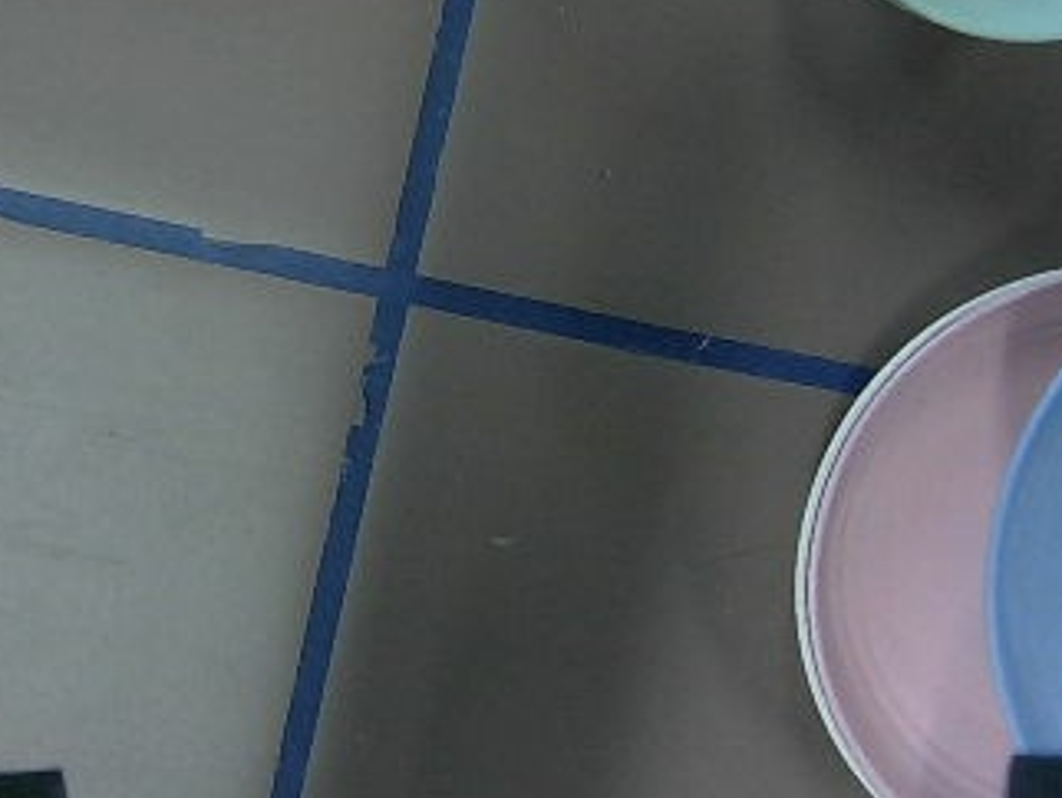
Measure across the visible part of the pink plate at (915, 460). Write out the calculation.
Actual size ≈ 16.3 cm
Edge pixels: (874, 792), (1012, 286)
Size in pixels = sqrt((1012 - 874)^2 + (792 - 286)^2) = 524 px
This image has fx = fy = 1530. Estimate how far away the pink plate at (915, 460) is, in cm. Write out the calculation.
Depth = focal length * actual size / size in pixels = 1530 * 16.3 / 524 = 47.6 cm
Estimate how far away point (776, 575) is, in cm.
49.8
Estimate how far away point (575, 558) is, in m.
0.494
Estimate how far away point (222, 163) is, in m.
0.483
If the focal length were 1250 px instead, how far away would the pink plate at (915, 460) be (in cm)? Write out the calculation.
Depth = focal length * actual size / size in pixels = 1250 * 16.3 / 524 = 38.9 cm
